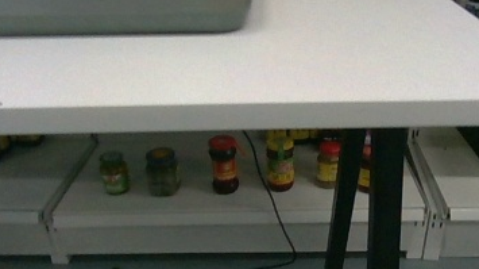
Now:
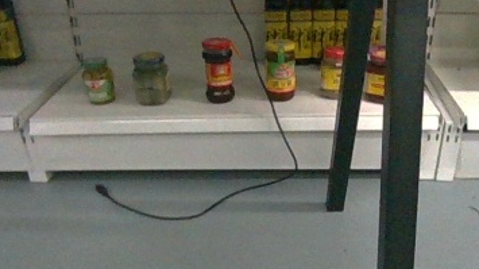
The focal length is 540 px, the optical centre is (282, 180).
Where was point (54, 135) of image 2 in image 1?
[75, 227]
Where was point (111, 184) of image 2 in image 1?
[126, 268]
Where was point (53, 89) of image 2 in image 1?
[72, 176]
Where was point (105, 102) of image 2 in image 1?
[121, 192]
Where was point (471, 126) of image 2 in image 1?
[454, 216]
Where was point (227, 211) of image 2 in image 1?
out of view
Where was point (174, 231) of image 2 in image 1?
out of view
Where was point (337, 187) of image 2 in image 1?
out of view
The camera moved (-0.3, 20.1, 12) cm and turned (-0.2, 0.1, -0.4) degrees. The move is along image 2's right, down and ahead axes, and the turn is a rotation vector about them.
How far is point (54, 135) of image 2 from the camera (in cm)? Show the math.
In image 1: (75, 227)
Lens distortion: small
Corrected for the turn = (75, 227) rotated by (0.2, -0.1, 0.4) degrees = (74, 224)
Shift in y = 224 - 135 = 89 px
Pixels from centre = 224 - 180 = 44 px
Depth = (focal length * move down - pixels from centre * move ahead) / shift = (540 * 20.1 - 44 * 12) / 89 = (10854 - 528) / 89 = 10326 / 89 = 116.0 cm
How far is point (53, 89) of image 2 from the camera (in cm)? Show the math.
In image 1: (72, 176)
Lens distortion: small
Corrected for the turn = (72, 176) rotated by (0.2, -0.1, 0.4) degrees = (71, 173)
Shift in y = 173 - 89 = 84 px
Pixels from centre = 173 - 180 = -7 px
Depth = (focal length * move down - pixels from centre * move ahead) / shift = (540 * 20.1 - (-7) * 12) / 84 = (10854 - (-84)) / 84 = 10938 / 84 = 130.2 cm
